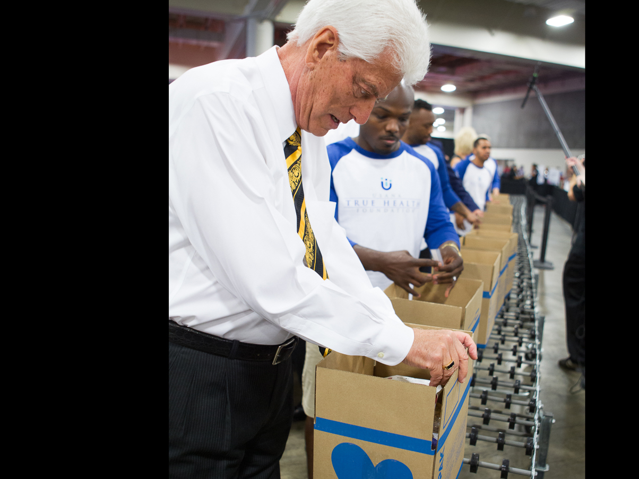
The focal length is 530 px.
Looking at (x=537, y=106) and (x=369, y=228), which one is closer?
(x=369, y=228)

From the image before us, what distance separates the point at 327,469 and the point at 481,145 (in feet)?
15.4

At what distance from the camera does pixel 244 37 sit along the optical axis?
8.40 m

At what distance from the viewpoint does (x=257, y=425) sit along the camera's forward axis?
104cm

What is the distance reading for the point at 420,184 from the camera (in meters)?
2.19

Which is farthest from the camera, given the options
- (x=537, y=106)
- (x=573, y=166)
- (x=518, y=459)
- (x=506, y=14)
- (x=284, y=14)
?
(x=537, y=106)

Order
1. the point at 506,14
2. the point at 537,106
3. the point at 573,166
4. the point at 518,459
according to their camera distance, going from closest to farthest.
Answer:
the point at 518,459 → the point at 573,166 → the point at 506,14 → the point at 537,106

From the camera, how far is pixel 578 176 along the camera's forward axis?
325 centimetres

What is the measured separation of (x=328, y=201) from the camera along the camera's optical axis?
1185 mm

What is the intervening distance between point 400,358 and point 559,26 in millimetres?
9427

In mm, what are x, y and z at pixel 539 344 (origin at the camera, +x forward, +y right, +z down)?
(2336, 1016, 487)

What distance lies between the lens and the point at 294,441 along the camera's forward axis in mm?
2651

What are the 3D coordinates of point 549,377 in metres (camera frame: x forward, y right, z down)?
(3.54, 1.61, 0.97)

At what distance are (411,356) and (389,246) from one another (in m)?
1.21

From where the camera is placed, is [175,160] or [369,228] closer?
[175,160]

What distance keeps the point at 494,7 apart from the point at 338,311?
868 cm

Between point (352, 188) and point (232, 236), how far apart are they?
51.0 inches

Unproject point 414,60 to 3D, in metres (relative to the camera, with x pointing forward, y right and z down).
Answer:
(0.92, 0.17, -0.32)

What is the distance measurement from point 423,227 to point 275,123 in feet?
4.77

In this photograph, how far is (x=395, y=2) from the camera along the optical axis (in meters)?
0.86

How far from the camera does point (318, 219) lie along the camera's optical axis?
1136mm

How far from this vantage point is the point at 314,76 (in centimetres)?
94

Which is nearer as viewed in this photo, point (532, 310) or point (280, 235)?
point (280, 235)
